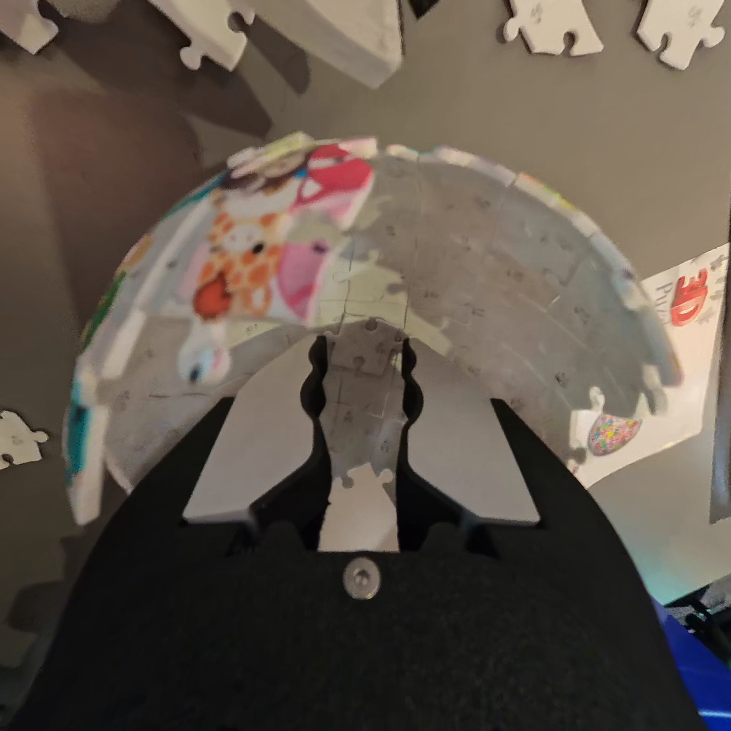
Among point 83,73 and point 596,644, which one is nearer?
point 596,644

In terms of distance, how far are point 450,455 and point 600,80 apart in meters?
0.166

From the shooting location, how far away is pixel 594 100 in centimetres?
12.8

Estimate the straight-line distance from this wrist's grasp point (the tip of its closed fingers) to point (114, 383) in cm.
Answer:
9.2

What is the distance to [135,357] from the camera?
8.1 centimetres

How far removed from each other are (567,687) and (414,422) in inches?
2.10

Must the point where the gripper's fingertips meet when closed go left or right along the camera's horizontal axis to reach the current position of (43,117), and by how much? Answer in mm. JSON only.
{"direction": "left", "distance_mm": 107}

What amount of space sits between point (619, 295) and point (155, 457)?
111mm

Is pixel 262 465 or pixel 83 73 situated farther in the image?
pixel 83 73

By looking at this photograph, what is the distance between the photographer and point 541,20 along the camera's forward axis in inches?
4.43

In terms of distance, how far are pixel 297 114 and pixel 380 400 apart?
0.391 ft

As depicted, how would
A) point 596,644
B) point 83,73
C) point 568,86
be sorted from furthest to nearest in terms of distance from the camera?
point 568,86
point 83,73
point 596,644

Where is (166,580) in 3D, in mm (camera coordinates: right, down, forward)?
(-34, 36, 52)

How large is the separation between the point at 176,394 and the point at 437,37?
15.0cm

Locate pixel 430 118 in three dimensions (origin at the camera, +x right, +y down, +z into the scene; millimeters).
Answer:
(26, -98, 122)

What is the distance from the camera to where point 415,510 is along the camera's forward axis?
0.073 meters

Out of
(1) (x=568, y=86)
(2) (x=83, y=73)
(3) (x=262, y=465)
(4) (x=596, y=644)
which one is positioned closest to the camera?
(4) (x=596, y=644)

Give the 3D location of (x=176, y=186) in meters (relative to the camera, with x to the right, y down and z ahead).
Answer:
(-0.072, -0.068, 0.117)

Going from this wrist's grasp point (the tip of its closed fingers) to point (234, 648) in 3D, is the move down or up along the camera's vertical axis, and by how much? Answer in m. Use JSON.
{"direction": "down", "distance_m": 0.049}

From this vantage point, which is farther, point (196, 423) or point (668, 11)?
point (668, 11)

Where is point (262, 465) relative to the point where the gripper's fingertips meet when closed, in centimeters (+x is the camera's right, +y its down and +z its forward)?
(-2.3, 3.4, -7.2)

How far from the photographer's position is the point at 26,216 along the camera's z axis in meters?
0.113

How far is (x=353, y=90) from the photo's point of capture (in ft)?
0.374

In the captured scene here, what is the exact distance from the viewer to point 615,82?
0.127 meters

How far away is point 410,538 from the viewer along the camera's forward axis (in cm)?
21.3

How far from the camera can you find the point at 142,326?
8.1 cm

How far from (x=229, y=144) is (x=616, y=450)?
0.987ft
